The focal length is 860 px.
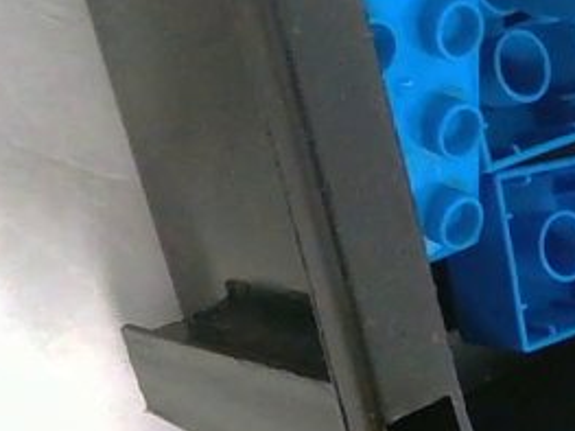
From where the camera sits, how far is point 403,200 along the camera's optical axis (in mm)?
71

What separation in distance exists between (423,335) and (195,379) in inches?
2.00

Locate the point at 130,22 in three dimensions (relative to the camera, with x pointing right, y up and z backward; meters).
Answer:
(-0.021, 0.026, -0.120)

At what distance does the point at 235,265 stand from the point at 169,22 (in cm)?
3.1

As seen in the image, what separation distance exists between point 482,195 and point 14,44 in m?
0.076

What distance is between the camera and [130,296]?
144mm

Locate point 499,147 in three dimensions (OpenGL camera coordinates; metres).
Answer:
(0.035, 0.011, -0.137)

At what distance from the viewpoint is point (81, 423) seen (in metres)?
0.140

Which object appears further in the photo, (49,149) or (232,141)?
(49,149)

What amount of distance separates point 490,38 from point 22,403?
0.091 m

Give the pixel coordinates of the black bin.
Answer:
(267,117)

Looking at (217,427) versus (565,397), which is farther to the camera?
(565,397)

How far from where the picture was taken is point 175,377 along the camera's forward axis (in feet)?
0.406

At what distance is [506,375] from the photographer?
153mm

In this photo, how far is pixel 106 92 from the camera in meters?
0.144

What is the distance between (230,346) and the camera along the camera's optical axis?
0.349ft

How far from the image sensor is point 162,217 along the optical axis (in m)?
0.135

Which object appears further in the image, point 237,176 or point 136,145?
point 136,145
